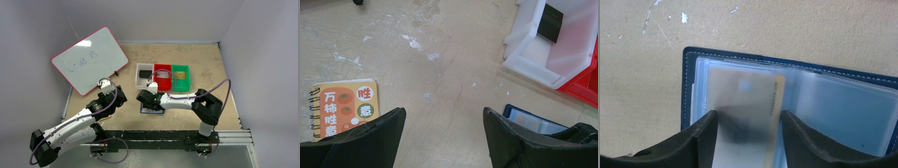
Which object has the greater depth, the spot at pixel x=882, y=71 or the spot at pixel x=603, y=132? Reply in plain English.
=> I think the spot at pixel x=603, y=132.
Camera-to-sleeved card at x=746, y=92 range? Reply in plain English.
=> 14.9 cm.
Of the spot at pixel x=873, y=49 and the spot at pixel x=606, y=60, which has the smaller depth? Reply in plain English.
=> That would be the spot at pixel x=873, y=49.
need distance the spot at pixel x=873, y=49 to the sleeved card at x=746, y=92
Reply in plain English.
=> About 9.2 cm apart.
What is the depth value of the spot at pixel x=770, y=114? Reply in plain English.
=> Maybe 15.0 cm.
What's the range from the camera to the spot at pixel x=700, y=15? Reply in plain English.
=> 14.9 cm or so.
